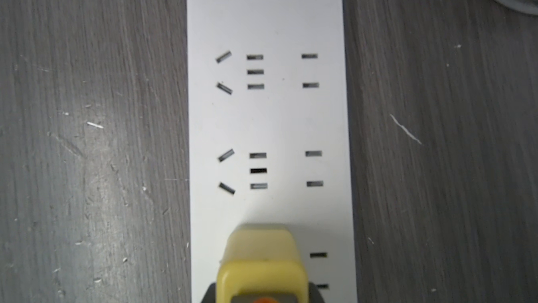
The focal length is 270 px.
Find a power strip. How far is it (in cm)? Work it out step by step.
Position in the image: (269, 163)
Edges: (189, 138), (348, 132)
Apparent size = √((348 - 189)² + (138 - 132)²) = 159 px
Actual size ≈ 7.2 cm
Distance = focal length · actual size / apparent size = 270 · 7.2 / 159 = 12.2 cm
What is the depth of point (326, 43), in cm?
12.4
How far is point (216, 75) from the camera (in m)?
0.123
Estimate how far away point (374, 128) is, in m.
0.143
